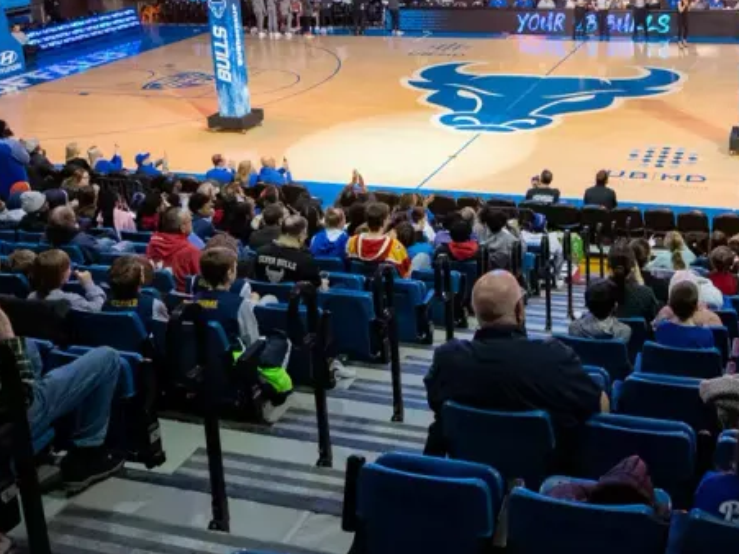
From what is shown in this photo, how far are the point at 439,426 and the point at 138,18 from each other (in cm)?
2717

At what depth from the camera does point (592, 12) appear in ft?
86.5

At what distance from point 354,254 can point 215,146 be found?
983 centimetres

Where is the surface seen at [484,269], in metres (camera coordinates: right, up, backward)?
(1.03, 0.07, -9.09)

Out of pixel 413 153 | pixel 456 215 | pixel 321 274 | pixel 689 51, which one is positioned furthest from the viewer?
pixel 689 51

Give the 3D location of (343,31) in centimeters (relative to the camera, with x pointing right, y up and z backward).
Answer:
(-72, 698, -2918)

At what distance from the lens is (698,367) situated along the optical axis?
19.1ft

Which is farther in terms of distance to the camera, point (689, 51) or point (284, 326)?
point (689, 51)

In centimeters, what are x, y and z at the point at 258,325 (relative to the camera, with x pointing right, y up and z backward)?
(-69, -30, -699)

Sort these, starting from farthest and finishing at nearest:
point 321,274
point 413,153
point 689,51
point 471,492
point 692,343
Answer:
point 689,51, point 413,153, point 321,274, point 692,343, point 471,492

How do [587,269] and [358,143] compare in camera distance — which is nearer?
[587,269]

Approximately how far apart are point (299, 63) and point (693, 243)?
16.1 meters

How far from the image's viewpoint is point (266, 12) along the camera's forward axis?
29.4 m

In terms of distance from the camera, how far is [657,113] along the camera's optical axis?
59.1ft

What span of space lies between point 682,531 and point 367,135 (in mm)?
14830

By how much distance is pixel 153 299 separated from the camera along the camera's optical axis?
21.7ft

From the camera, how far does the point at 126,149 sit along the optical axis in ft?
59.5

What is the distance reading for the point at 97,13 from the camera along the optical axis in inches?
1183

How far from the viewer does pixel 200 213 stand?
11.0 meters

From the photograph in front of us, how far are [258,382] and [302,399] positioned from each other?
0.54 m

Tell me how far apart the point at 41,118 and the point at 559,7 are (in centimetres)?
1367

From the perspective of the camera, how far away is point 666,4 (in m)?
25.8

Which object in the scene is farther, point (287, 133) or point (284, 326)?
point (287, 133)
